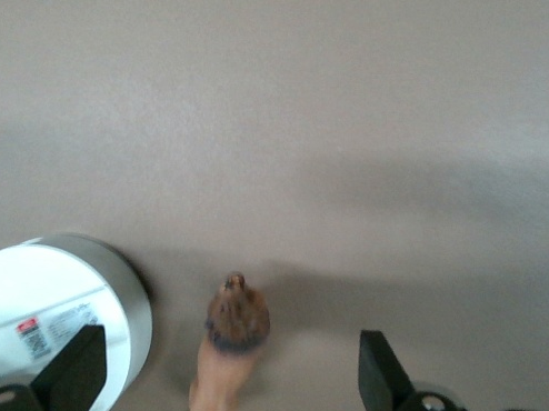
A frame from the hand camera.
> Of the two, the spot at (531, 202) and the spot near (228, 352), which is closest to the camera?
spot near (228, 352)
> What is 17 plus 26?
43
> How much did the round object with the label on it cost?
Can't tell from the photo
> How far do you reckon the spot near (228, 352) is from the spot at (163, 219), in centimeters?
10
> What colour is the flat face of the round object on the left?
White
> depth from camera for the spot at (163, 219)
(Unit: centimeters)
27
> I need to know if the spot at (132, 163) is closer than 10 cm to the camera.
No
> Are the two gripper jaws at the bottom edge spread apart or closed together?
The gripper jaws are spread apart.
